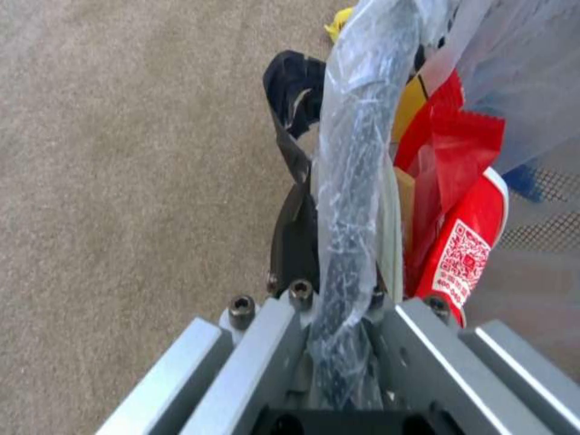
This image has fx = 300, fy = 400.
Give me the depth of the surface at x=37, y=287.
32.6 centimetres
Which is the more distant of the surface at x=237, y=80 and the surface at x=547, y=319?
the surface at x=237, y=80
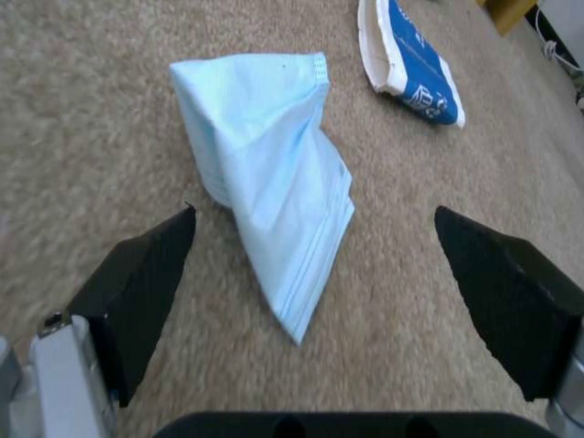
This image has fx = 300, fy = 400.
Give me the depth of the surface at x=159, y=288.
9.3 centimetres
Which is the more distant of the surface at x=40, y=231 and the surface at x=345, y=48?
the surface at x=345, y=48
